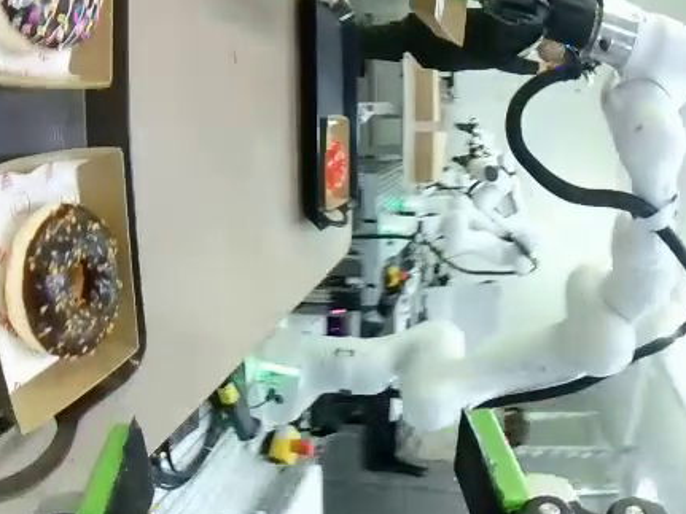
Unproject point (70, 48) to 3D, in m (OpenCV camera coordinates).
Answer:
(-0.166, -0.126, 0.309)

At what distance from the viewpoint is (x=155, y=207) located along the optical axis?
0.467m

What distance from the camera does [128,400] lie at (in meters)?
0.433

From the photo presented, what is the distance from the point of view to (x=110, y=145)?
0.368 meters

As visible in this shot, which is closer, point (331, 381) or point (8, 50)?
point (8, 50)

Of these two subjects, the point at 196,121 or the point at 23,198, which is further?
the point at 196,121

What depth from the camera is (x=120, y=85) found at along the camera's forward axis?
363 millimetres

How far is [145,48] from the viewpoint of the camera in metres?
0.432

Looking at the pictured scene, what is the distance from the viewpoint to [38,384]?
307mm

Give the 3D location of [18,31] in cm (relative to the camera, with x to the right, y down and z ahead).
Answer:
(-16.9, -11.7, 25.1)

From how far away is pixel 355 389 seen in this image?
1091mm

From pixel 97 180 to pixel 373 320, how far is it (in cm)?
261.3

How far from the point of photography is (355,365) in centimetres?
107.3

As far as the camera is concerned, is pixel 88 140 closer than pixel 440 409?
Yes

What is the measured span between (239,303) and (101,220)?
1.014ft

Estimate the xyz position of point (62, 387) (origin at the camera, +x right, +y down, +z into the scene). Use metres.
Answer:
(-0.169, 0.080, 0.315)

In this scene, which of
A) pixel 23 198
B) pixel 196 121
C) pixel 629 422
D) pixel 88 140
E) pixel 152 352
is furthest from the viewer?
pixel 629 422

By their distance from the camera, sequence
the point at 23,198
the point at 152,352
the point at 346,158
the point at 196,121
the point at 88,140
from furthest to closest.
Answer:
the point at 346,158 → the point at 196,121 → the point at 152,352 → the point at 88,140 → the point at 23,198

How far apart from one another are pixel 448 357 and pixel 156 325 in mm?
685

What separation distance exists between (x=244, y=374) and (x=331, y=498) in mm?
3537

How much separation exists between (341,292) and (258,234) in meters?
2.017

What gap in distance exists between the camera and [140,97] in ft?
1.420

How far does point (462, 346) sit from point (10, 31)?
3.280 ft
